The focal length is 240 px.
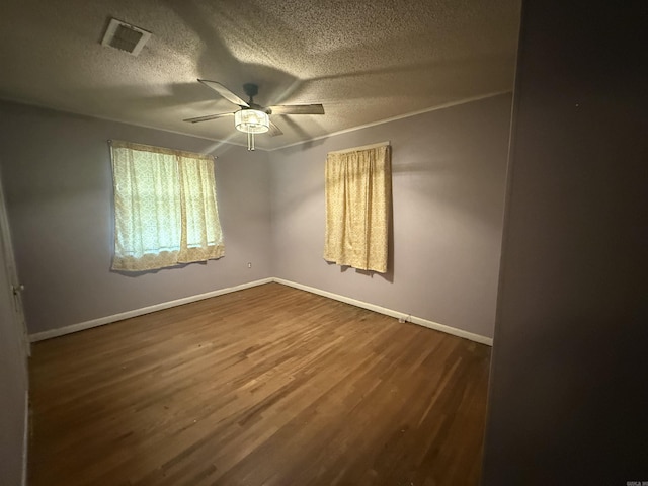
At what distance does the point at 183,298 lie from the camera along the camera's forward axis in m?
3.60

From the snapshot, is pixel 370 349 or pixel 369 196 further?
pixel 369 196

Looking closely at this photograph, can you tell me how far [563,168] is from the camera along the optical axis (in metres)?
0.59

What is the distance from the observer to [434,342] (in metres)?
2.56

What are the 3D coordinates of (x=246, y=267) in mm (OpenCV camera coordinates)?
(-1387, 444, 4316)

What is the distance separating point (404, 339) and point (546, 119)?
2.44 metres

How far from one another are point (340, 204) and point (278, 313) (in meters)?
1.76

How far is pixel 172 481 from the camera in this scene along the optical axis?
48.1 inches

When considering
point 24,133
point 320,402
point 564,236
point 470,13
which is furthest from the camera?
point 24,133

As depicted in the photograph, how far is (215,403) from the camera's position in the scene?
1736 mm

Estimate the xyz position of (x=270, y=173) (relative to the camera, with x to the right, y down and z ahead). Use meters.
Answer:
(-0.99, -1.29, 4.48)

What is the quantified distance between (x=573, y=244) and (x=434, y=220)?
7.45ft

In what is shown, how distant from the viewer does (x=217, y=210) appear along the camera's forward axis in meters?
3.83

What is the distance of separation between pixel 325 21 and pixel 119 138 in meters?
2.94

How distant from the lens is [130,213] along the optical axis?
303cm

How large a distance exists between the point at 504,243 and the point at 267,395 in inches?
73.1

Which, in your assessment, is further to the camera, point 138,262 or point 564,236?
point 138,262

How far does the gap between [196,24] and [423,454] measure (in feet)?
9.28

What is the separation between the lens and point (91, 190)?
9.17ft

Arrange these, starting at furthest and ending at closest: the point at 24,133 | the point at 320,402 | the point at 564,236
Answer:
the point at 24,133 > the point at 320,402 > the point at 564,236

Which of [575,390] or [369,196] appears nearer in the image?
[575,390]

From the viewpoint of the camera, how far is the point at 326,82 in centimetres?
211

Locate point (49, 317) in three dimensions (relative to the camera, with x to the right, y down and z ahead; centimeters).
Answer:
(-297, 81, 261)
